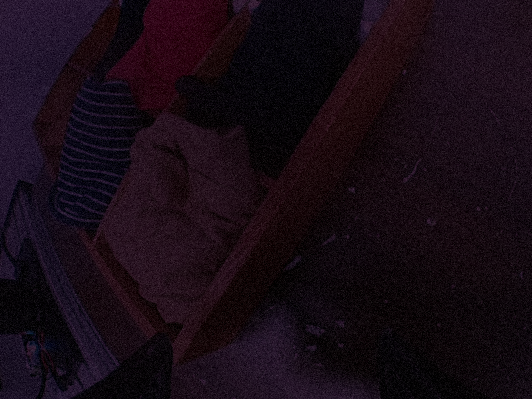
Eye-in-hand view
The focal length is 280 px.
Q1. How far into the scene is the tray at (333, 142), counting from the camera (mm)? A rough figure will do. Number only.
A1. 116

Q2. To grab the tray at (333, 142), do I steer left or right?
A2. right

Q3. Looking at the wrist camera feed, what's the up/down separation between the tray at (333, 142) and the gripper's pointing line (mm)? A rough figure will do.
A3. up by 62

